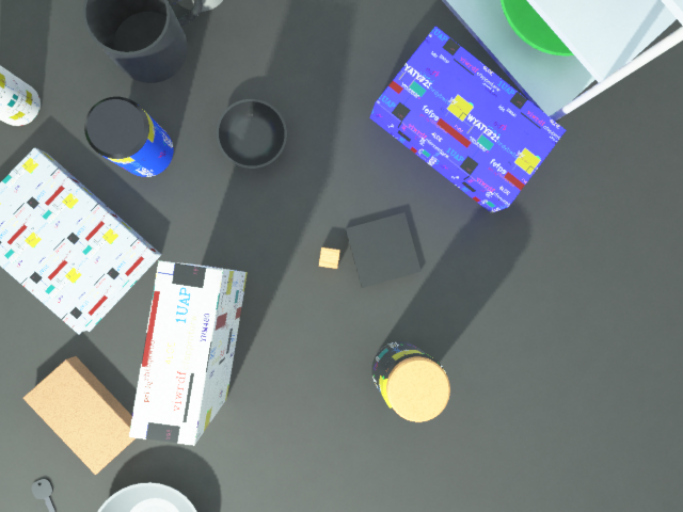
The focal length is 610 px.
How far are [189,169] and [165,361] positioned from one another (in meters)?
0.299

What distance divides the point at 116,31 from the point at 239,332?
1.319ft

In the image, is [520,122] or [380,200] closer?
[520,122]

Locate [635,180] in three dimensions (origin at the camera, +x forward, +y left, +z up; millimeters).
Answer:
(797, -390, 100)

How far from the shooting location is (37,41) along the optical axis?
0.765 metres

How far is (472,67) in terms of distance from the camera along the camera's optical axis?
718 millimetres

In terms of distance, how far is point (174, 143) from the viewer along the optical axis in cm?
76.9

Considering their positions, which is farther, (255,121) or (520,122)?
(255,121)

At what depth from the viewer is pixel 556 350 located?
783 mm

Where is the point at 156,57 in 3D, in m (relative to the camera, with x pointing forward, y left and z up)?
(0.700, 0.209, 0.225)

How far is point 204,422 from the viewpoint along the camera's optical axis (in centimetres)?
59.1

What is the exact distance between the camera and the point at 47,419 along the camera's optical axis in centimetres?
72.0

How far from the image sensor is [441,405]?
0.627 metres

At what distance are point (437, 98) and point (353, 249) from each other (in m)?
0.207

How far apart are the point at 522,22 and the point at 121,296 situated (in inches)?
24.10

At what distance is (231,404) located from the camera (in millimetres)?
761

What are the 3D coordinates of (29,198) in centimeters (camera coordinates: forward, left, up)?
(72.5, 36.3, 6.6)

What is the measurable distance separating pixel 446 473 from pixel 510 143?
1.370ft

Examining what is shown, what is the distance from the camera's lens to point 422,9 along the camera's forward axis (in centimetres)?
79.0

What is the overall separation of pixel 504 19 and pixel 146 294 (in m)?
0.573
